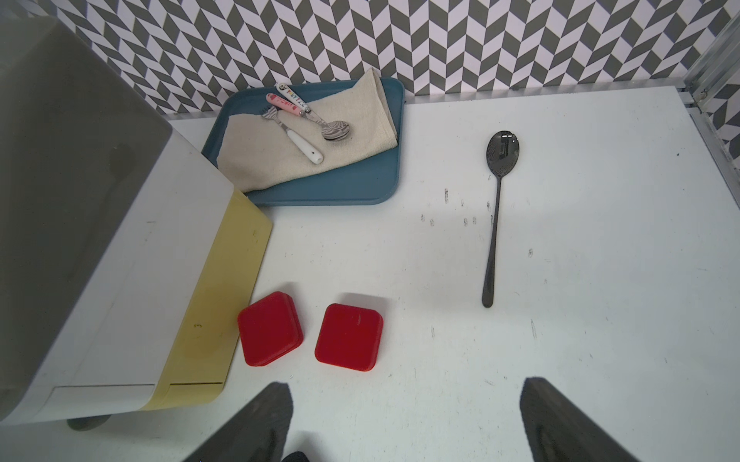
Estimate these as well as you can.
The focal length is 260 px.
The straight-line distance between the gripper tips and the red boxes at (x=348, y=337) is 17.7 cm.
